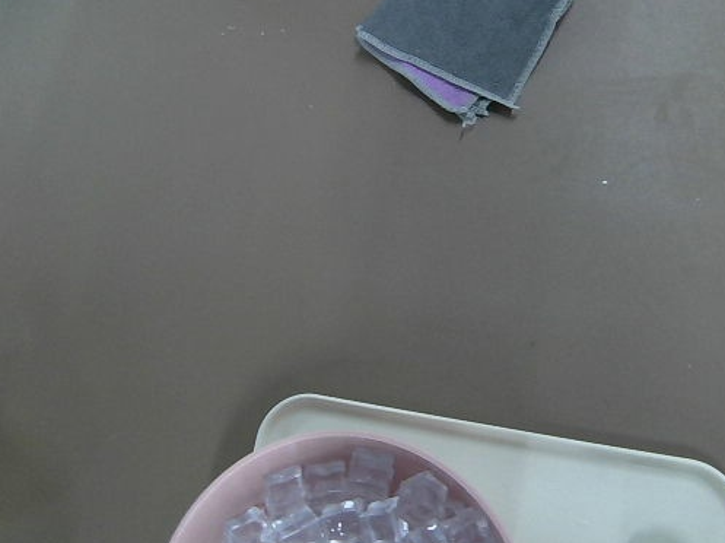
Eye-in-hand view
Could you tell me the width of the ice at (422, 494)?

~2.7 cm.

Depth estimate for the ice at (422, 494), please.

~37.6 cm.

